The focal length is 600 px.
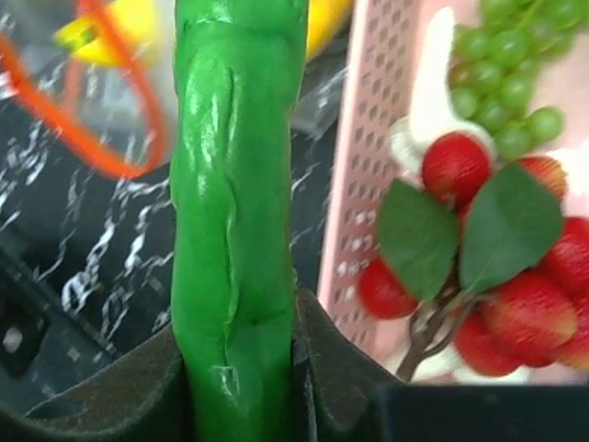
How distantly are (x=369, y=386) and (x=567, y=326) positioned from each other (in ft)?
0.661

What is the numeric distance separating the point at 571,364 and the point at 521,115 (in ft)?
0.446

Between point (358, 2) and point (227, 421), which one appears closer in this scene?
point (227, 421)

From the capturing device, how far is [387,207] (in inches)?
11.48

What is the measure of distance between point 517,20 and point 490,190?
4.43 inches

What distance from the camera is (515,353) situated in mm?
266

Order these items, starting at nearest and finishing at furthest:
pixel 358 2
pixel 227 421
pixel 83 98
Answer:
pixel 227 421 → pixel 358 2 → pixel 83 98

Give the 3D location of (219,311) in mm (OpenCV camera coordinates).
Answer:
(-11, 14, 88)

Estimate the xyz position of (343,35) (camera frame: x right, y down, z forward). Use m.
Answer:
(0.033, -0.124, 0.398)

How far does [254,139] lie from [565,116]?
303 millimetres

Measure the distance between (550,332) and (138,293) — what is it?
330mm

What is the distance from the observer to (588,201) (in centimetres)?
33.5

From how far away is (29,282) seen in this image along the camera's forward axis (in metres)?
0.538

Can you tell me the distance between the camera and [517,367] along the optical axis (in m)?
0.285

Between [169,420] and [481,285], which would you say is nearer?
[169,420]

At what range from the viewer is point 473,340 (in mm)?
285

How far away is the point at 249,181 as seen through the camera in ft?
0.292

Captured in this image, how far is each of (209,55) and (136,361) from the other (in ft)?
0.157

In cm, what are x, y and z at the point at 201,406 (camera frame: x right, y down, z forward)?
(-1.4, 2.8, 8.9)

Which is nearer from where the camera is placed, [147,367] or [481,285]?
[147,367]

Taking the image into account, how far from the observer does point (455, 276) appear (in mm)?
265

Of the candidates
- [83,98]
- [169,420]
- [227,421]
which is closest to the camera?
[169,420]

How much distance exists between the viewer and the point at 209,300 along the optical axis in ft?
0.291
